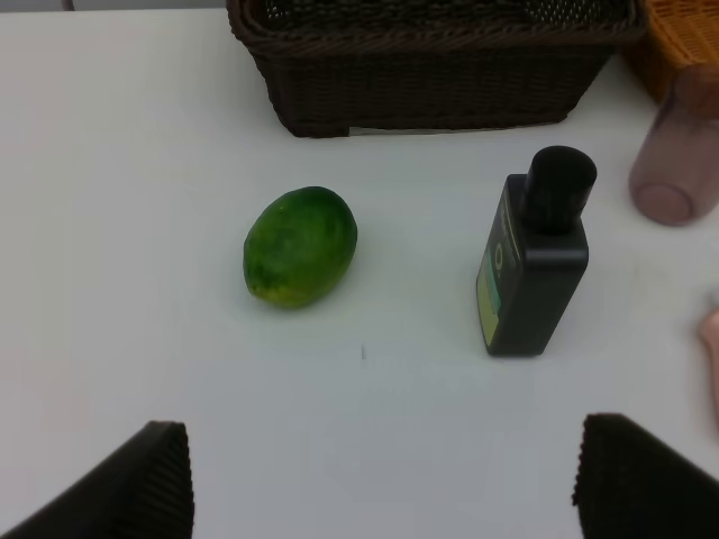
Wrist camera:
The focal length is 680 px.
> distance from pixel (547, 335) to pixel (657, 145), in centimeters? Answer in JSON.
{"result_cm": 16.7}
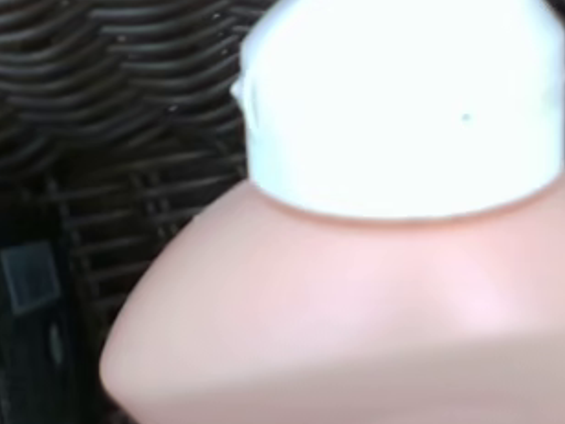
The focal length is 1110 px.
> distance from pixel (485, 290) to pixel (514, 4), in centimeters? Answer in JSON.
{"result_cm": 2.3}
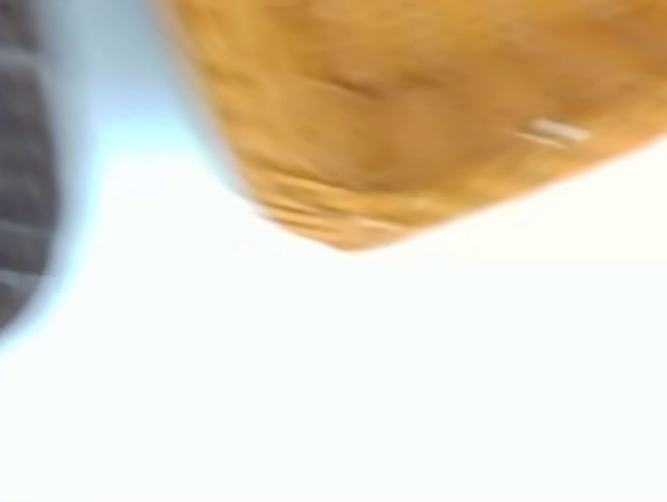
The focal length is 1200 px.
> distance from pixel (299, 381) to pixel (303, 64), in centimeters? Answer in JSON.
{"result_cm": 8.6}
